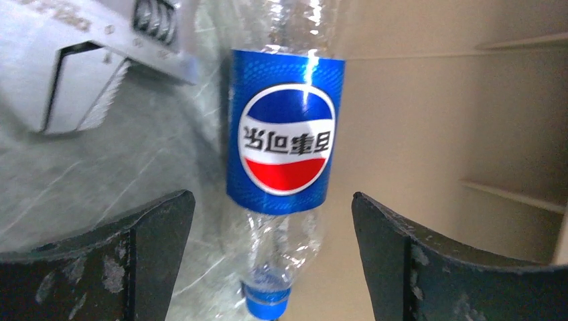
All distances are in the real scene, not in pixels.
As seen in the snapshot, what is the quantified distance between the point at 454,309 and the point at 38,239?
0.424ft

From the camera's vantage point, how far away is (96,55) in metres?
0.10

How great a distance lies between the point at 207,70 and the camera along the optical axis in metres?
0.15

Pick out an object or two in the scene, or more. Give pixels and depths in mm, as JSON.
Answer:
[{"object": "blue-labelled bottle", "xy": [285, 134], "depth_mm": 131}]

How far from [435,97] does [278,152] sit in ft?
0.25

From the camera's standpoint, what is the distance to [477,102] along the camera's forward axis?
122 mm

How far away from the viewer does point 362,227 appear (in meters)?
0.13

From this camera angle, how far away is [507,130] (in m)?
0.12

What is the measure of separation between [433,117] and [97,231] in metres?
0.14

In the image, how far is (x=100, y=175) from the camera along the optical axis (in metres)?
0.12

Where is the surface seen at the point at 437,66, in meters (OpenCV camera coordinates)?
(0.071, -0.044, 0.132)

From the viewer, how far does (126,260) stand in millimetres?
87

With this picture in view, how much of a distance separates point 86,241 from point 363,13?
0.519 feet

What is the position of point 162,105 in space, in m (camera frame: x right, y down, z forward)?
(-0.056, -0.026, 0.133)

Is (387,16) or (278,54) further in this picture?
(387,16)

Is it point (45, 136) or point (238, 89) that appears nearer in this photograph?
point (45, 136)

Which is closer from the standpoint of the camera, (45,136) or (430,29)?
(45,136)

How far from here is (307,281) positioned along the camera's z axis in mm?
204
